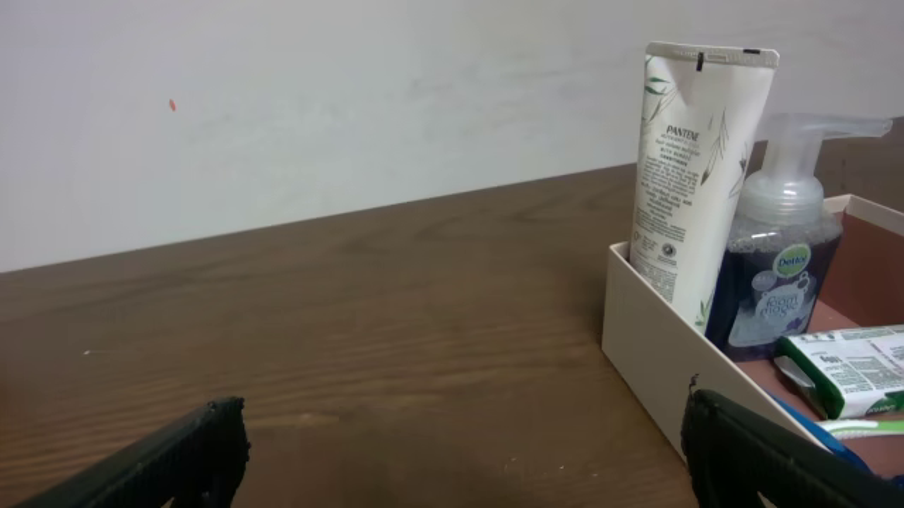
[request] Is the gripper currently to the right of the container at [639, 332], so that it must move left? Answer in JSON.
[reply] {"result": false}
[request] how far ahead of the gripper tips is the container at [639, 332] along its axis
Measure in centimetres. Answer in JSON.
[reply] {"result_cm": 16}
